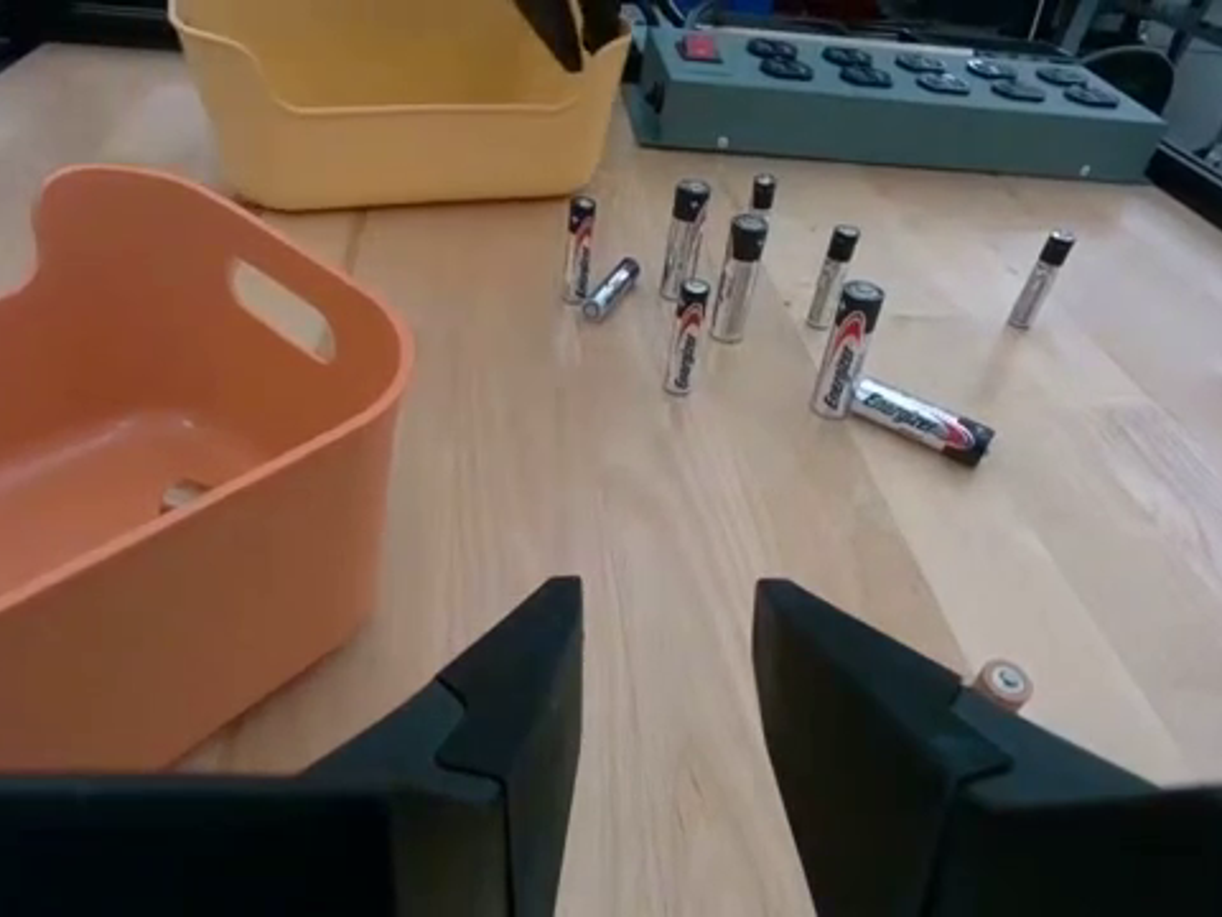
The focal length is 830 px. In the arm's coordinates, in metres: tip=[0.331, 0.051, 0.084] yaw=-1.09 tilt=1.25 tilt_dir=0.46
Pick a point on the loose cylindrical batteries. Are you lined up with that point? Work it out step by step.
Loose cylindrical batteries: at (744, 268)
Spot straight below the gripper: (628, 913)
Gap right in the picture ≈ 0.049 m
Gap up in the picture ≈ 0.221 m
Picture right, in the arm's axes = (cos(yaw), sin(yaw)) = (cos(-1.09), sin(-1.09)) = (0.462, -0.887)
Picture up, in the arm's axes = (-sin(yaw), cos(yaw)) = (0.887, 0.462)
Move = gap right × picture right + gap up × picture up = 0.049 × (0.462, -0.887) + 0.221 × (0.887, 0.462) = (0.219, 0.059) m
Goal = tip + move = (0.331, 0.051) + (0.219, 0.059) = (0.550, 0.110) m
Distance to move = √(0.219² + 0.059²) = 0.227 m
Lined up (within 0.02 m)? 0.227 ≥ 0.02, so no
